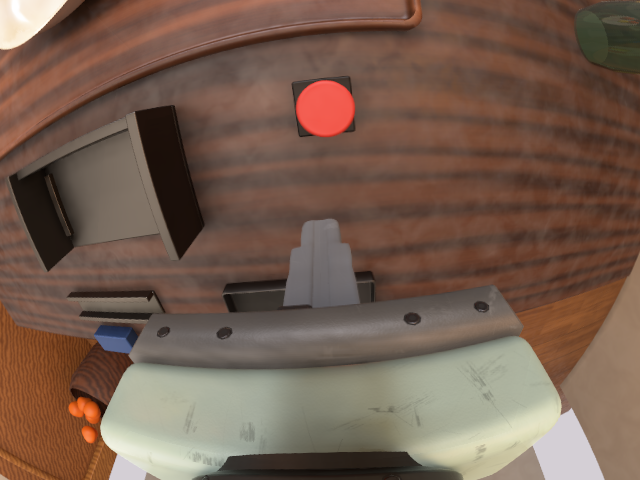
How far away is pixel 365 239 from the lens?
40.6 cm

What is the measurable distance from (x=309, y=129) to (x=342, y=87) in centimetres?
5.1

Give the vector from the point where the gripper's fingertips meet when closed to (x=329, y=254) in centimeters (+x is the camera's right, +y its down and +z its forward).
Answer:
(0.3, 0.9, -4.0)

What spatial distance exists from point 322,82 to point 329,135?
5.2 cm

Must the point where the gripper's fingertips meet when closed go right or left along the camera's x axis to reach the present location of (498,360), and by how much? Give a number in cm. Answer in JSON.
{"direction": "right", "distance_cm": 3.9}

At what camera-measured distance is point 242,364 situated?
6.2 cm

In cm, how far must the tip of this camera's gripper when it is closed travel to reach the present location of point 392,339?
10.5

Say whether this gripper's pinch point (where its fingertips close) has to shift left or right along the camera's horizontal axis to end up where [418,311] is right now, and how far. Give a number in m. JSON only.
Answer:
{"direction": "right", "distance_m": 0.025}

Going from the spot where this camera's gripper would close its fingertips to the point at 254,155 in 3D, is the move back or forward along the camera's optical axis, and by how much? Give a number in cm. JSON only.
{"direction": "forward", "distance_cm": 18.1}

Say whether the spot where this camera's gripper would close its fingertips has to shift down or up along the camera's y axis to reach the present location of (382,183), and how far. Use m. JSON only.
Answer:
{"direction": "up", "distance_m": 0.072}

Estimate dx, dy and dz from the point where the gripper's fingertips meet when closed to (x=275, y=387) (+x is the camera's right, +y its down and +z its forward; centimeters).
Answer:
(-1.1, 3.5, -10.9)

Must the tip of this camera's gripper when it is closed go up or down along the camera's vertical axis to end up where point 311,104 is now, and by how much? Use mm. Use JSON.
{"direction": "up", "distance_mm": 123}

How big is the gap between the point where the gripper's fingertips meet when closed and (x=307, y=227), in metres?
0.02

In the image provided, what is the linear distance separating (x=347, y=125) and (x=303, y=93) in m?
0.05

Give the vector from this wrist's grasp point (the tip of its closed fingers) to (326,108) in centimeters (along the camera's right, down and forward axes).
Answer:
(0.5, -11.9, 8.0)

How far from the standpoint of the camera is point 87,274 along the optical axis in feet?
1.45

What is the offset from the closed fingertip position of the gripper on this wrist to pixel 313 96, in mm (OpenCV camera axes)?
(-7, -130, 74)

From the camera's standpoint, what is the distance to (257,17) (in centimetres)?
24.9

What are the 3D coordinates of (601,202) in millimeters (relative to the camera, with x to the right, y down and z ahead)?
(575, -77, 368)

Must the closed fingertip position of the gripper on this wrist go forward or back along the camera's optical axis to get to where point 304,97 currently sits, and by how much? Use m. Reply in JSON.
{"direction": "forward", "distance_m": 0.074}
